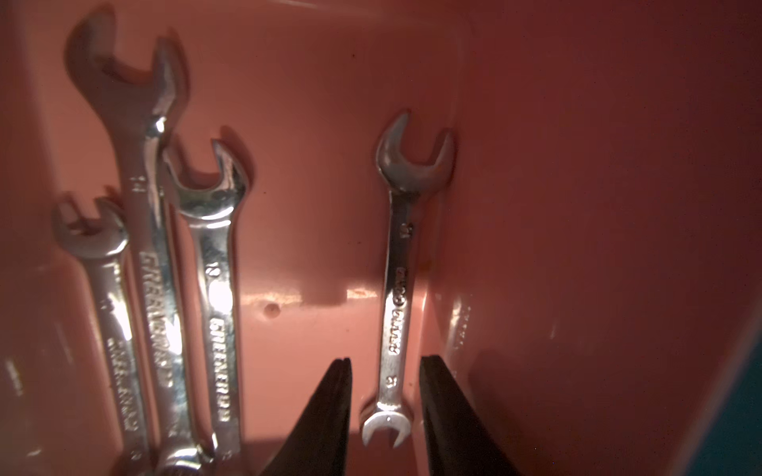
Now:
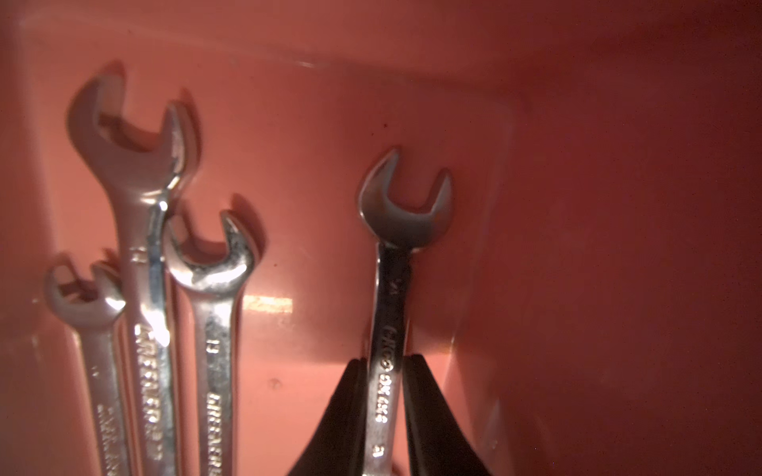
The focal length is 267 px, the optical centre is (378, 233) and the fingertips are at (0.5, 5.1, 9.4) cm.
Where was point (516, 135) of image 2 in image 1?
[471, 56]
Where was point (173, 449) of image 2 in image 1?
[182, 375]
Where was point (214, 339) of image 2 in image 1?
[214, 263]
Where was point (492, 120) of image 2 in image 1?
[450, 46]
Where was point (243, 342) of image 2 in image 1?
[241, 269]
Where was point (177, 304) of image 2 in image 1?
[177, 232]
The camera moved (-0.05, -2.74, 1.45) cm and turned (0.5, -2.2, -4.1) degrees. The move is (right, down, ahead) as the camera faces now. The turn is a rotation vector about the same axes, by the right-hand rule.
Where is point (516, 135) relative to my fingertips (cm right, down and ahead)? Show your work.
Match in image 1: (471, 56)
Lens distortion: small, but non-square pixels can throw off triangulation
Estimated depth ≈ 7.8 cm
Right of the camera ≈ 4.0 cm
Down from the camera ≈ -2.7 cm
Offset = (right, down, depth) − fingertips = (4.0, -2.7, 7.8) − (0.5, 5.1, 9.4) = (3.5, -7.8, -1.6) cm
Would the fingertips close on that exact spot? no
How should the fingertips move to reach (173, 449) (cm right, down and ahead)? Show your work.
Match in image 1: (182, 375)
Lens distortion: small
With the camera's turn undone = (182, 375) rotated by (-0.5, 2.2, 4.1) degrees = (187, 360)
Shift in y = 360 − 449 = -89 px
Pixels from centre = 360 − 233 = 127 px
Depth = (focal length × move down − pixels from centre × move ahead) ÷ shift = (267 × (-2.74) − 127 × 1.45) ÷ (-89) = (-731.58 − 184.15) ÷ (-89) = -915.73 ÷ (-89) = 10.3 cm
Right of the camera ≈ -7.9 cm
Down from the camera ≈ 7.8 cm
Offset = (right, down, depth) − fingertips = (-7.9, 7.8, 10.3) − (0.5, 5.1, 9.4) = (-8.4, 2.7, 0.9) cm
Would the fingertips close on that exact spot? no
